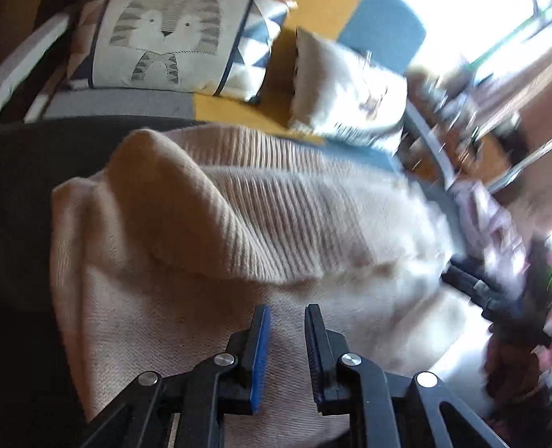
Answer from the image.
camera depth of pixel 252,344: 8.2 centimetres
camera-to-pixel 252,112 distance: 60.2 centimetres
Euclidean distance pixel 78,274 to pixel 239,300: 9.6 centimetres
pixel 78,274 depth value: 10.4 centimetres
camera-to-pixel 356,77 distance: 60.9 centimetres
